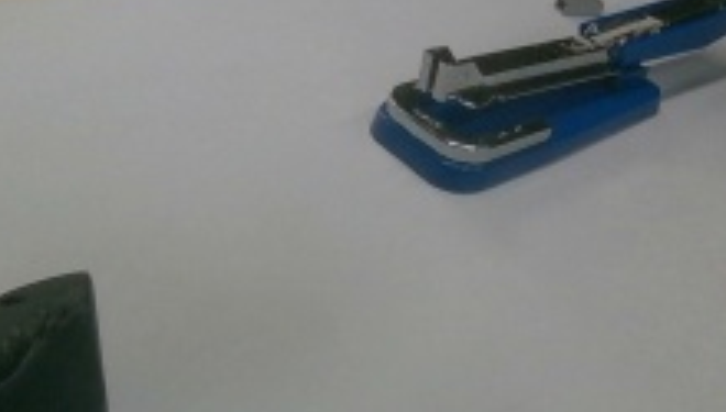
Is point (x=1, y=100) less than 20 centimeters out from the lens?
nope
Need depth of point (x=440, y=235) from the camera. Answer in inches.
Close to 9.6 inches.
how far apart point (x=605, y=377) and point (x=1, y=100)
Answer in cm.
Estimated: 24.2 centimeters.
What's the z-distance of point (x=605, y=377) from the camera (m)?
0.201 meters, roughly.
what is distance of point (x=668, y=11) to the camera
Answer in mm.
Around 339 millimeters.
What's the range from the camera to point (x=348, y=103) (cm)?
Somewhere near 30.7 centimeters.
